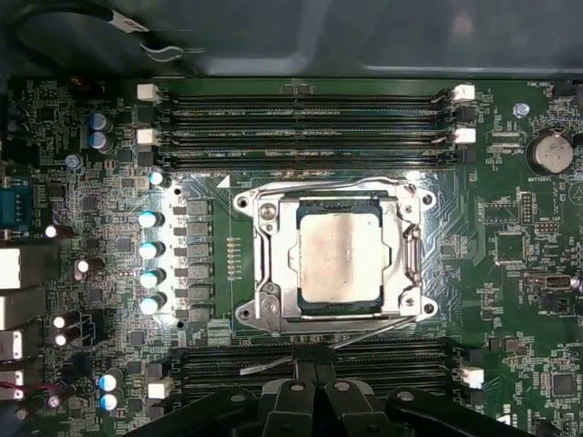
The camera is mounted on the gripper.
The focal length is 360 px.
pixel 404,155 depth value (inches): 7
the motherboard at 82,137 to pixel 488,286 dist (inches): 9
depth to the motherboard at 82,137 (inches): 7
d_depth(pixel 281,178, pixel 126,22) (inches): 2
